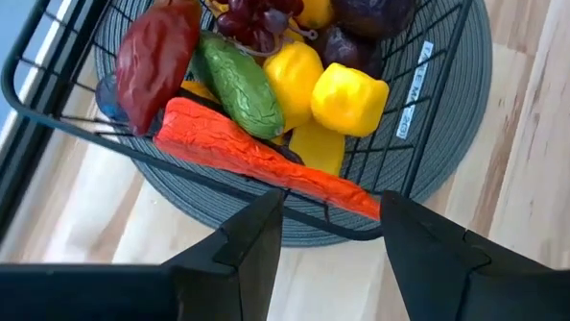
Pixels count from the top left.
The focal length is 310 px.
Question: Is the closest approach of the TCP's axis to the orange carrot @ (x=201, y=137) within 3 cm? (yes/no)
Answer: No

Question: Suppose you drive the end effector forward by 3 cm. Would you still come up short of the orange carrot @ (x=201, y=137)? (yes/no)
Answer: Yes

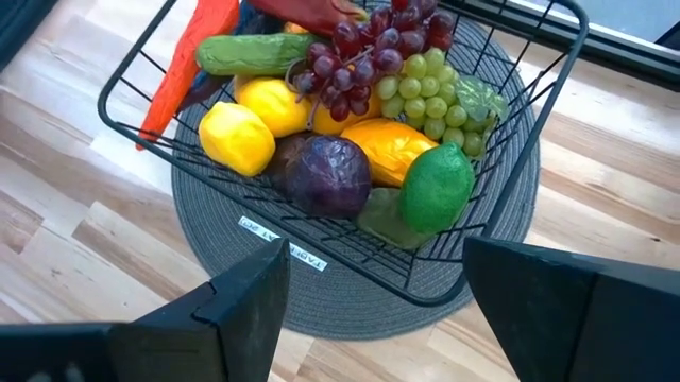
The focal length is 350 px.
Question: Suppose you drive the end effector forward by 40 cm. Would you still come up short of the green cucumber @ (x=249, y=54)? (yes/no)
Answer: No

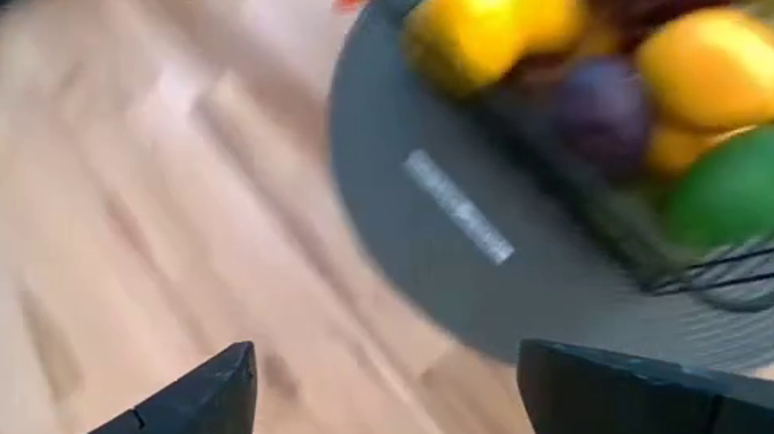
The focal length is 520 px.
Question: Suppose you drive the end effector forward by 7 cm. Would you still come up short of the dull green fruit @ (x=755, y=184)? (yes/no)
Answer: Yes

